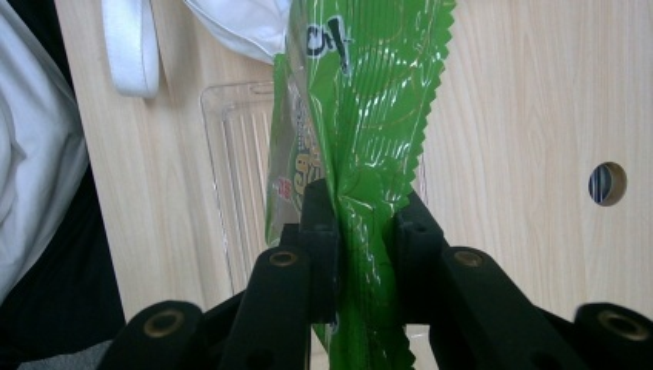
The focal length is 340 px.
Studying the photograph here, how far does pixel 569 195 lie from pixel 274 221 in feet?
1.156

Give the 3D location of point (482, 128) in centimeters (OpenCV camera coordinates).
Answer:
(16.1, -5.7, 34.2)

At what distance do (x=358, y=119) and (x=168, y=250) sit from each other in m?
0.284

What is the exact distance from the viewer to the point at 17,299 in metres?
0.351

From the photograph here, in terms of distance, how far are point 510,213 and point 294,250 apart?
13.66 inches

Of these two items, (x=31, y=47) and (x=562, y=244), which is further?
(x=562, y=244)

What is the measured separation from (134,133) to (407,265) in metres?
0.294

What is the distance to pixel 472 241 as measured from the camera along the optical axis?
35.0 cm

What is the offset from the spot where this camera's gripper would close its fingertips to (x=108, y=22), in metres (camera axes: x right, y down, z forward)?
(-0.155, -0.116, 0.111)

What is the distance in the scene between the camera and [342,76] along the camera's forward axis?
7.4 centimetres

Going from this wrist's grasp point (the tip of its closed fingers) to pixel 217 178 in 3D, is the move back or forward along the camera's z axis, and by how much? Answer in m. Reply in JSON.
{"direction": "forward", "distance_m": 0.194}

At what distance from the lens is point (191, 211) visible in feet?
1.001

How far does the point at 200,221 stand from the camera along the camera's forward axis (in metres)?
0.307

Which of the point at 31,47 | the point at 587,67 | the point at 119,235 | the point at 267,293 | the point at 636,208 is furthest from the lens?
the point at 636,208

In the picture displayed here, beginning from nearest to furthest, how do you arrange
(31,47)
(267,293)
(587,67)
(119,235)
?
(267,293), (119,235), (31,47), (587,67)

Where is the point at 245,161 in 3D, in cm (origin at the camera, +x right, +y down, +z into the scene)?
(-7.4, -2.2, 30.9)

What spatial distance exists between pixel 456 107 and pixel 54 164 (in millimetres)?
399

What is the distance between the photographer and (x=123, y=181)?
29.5 cm

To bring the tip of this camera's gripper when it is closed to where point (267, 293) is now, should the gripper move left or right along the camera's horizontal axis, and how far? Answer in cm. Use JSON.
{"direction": "left", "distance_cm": 1.9}

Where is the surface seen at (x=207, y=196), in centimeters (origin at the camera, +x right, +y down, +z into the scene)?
(-10.9, 1.1, 30.6)

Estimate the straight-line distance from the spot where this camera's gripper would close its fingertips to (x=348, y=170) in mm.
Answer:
35

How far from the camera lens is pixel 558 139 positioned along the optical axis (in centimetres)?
35.6

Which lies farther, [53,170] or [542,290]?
[542,290]

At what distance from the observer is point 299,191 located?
0.124 meters

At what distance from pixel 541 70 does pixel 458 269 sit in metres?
0.367

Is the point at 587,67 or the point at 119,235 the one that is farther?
the point at 587,67

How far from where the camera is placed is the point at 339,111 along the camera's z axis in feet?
0.251
